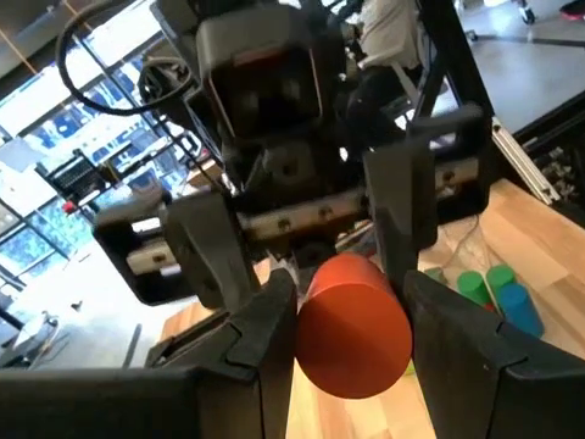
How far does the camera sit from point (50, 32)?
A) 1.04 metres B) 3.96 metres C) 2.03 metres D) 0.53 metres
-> B)
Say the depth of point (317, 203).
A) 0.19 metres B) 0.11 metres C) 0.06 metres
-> A)
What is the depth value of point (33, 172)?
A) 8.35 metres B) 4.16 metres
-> B)
